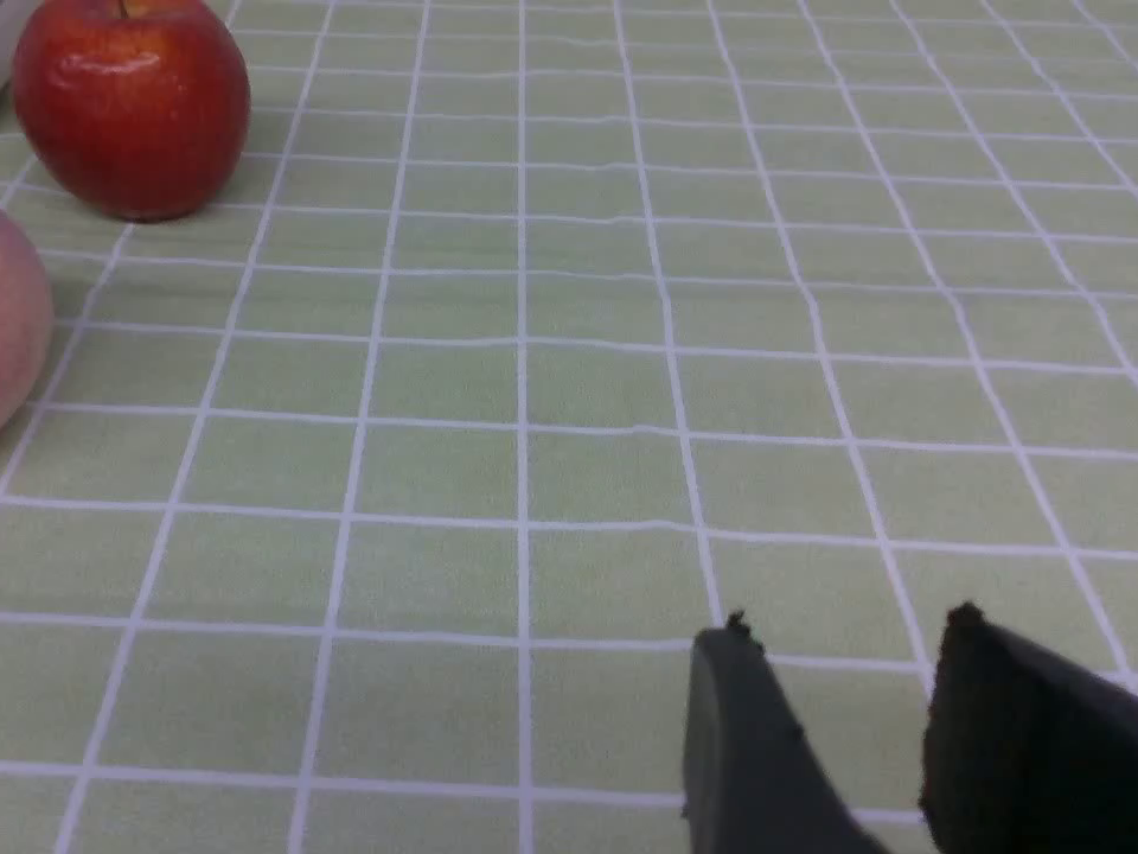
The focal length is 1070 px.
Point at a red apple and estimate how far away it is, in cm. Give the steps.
Position in the image: (128, 87)
Opposite edges: (16, 110), (249, 110)
Size in pixels = 249 - 16 = 233 px
Actual size: about 7.8 cm
Depth = focal length * actual size / size in pixels = 1070 * 7.8 / 233 = 35.8 cm
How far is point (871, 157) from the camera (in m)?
0.438
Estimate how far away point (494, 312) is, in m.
0.360
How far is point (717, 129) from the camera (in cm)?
45.4
